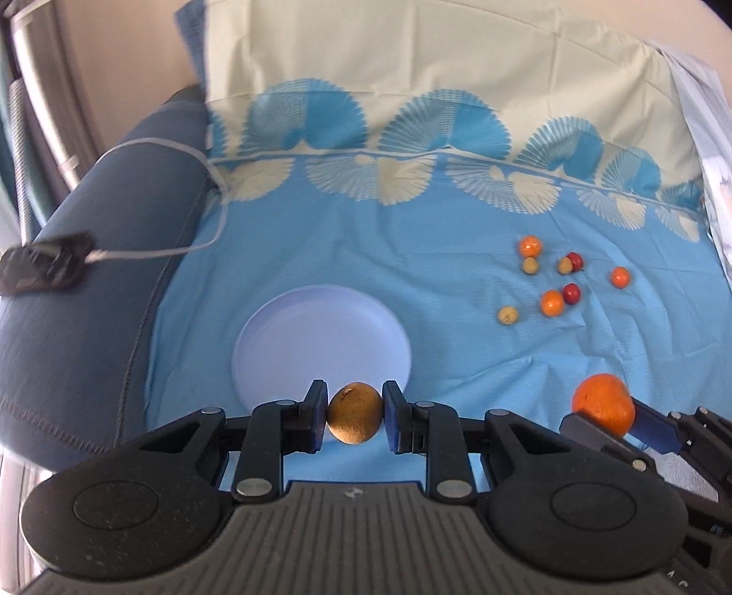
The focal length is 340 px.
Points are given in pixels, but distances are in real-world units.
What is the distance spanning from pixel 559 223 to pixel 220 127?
2.198ft

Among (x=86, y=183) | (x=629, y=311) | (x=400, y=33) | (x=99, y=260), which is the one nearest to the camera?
(x=99, y=260)

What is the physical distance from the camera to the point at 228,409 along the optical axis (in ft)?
1.106

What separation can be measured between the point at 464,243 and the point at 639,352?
0.332m

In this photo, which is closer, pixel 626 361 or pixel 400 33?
pixel 626 361

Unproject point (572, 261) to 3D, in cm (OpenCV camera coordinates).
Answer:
(35.4, -7.5, 47.7)

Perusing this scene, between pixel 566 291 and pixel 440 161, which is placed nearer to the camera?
pixel 566 291

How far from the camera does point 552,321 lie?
0.420 meters

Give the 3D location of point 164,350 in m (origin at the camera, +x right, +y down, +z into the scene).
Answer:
(-0.243, 0.055, 0.378)

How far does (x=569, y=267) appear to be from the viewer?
0.470 metres

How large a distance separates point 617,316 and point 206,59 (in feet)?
2.804

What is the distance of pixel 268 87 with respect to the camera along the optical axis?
0.520 metres

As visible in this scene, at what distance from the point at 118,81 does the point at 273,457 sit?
3.388 ft

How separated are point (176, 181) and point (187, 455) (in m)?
0.507

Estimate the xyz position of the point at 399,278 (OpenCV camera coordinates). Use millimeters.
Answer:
(57, -38, 458)

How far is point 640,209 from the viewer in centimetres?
60.3

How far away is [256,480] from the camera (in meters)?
0.063

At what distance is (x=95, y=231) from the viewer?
0.304 meters

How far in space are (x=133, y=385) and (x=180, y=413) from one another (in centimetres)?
6.7

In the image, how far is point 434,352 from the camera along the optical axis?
391 millimetres

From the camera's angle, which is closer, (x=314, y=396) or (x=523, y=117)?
(x=314, y=396)

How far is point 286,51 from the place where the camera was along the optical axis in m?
0.482

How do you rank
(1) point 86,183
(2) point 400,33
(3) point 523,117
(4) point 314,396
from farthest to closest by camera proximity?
(3) point 523,117
(2) point 400,33
(1) point 86,183
(4) point 314,396
